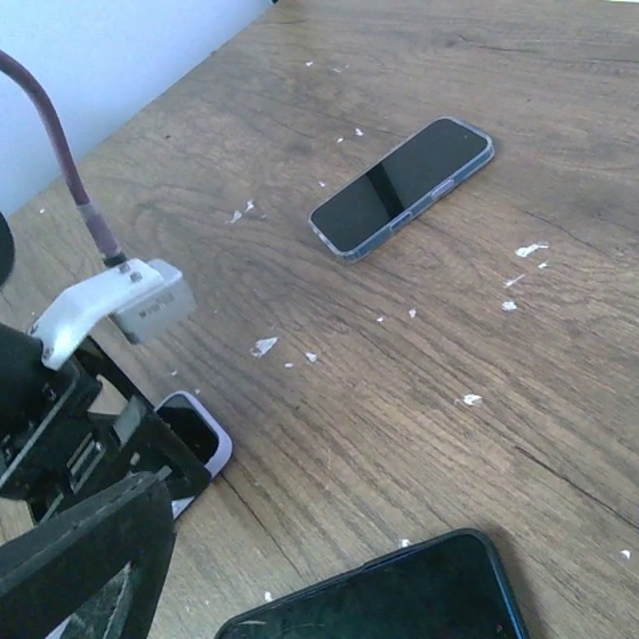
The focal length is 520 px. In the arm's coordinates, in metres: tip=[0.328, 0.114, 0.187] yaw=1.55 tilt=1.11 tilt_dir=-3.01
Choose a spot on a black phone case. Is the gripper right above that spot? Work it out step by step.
Black phone case: pixel (478, 535)
Going straight down, the gripper lands at: (517, 624)
Error right in the image ≈ -0.013 m
Error up in the image ≈ 0.036 m
Image right, in the arm's axes = (cos(yaw), sin(yaw)) = (cos(1.55), sin(1.55)) = (0.021, 1.000)
Image up, in the arm's axes = (-sin(yaw), cos(yaw)) = (-1.000, 0.021)
Move = error right * image right + error up * image up = -0.013 * (0.021, 1.000) + 0.036 * (-1.000, 0.021) = (-0.036, -0.012) m
New position = tip + move = (0.328, 0.114) + (-0.036, -0.012) = (0.292, 0.102) m
Distance to move = sqrt((-0.036)^2 + (-0.012)^2) = 0.038 m
Lined up (within 0.02 m)? 0.038 >= 0.02, so no
